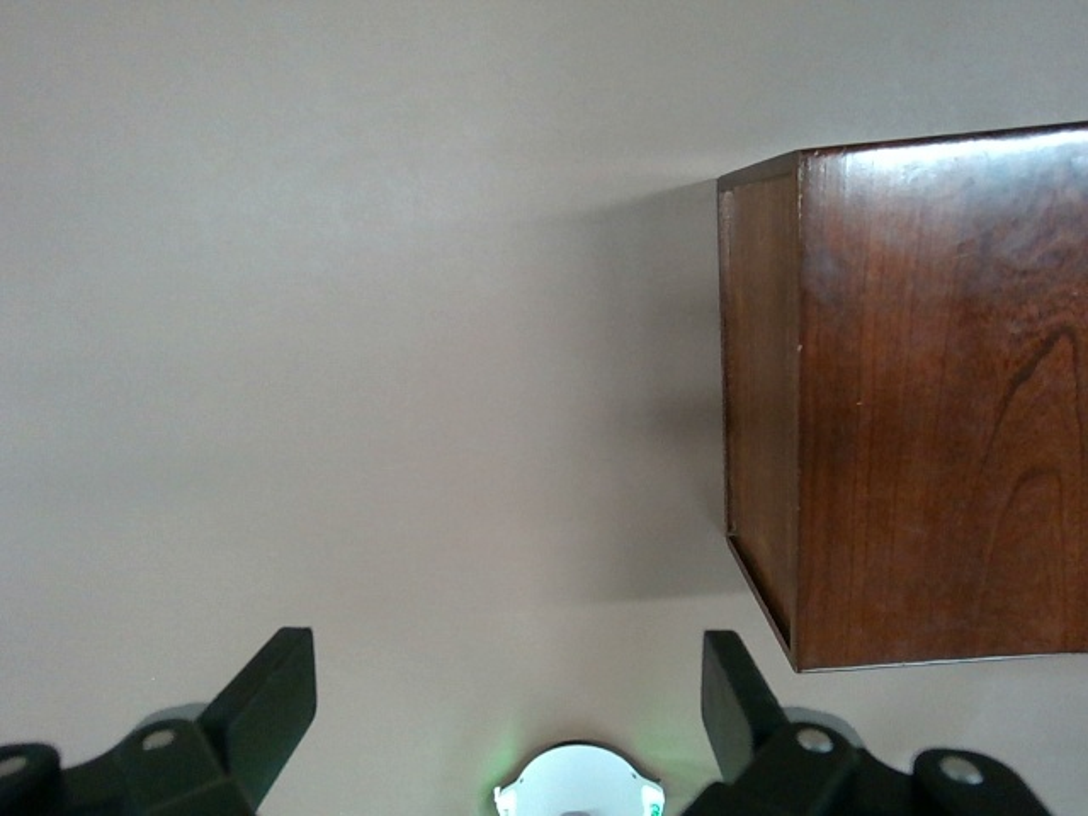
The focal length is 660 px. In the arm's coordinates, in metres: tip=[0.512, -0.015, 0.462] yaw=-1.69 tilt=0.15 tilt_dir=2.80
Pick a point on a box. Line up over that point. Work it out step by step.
Box: at (925, 410)
Going straight down, the gripper lands at: (554, 366)
Gap right in the picture ≈ 0.236 m
Gap up in the picture ≈ 0.003 m
Picture right, in the arm's axes = (cos(yaw), sin(yaw)) = (cos(-1.69), sin(-1.69)) = (-0.119, -0.993)
Picture up, in the arm's axes = (-sin(yaw), cos(yaw)) = (0.993, -0.119)
Move = gap right · picture right + gap up · picture up = 0.236 · (-0.119, -0.993) + 0.003 · (0.993, -0.119) = (-0.025, -0.235) m
Goal = tip + move = (0.512, -0.015) + (-0.025, -0.235) = (0.487, -0.250) m
Length of the move = √((-0.025)² + (-0.235)²) = 0.236 m
Lined up before the move (within 0.02 m)? 0.236 ≥ 0.02, so no
